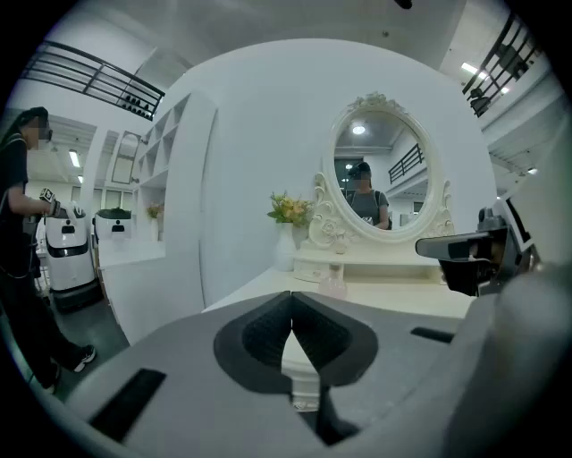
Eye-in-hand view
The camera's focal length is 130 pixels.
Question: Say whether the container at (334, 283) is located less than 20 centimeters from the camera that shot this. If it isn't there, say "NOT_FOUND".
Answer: No

